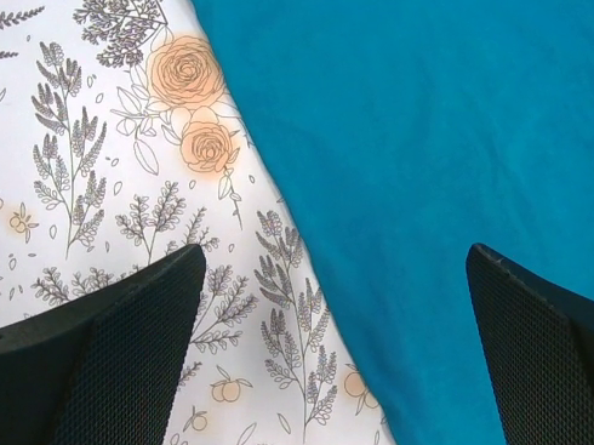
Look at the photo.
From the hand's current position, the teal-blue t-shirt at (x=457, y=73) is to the right.
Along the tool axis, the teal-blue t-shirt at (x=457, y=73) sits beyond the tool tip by 13 centimeters.
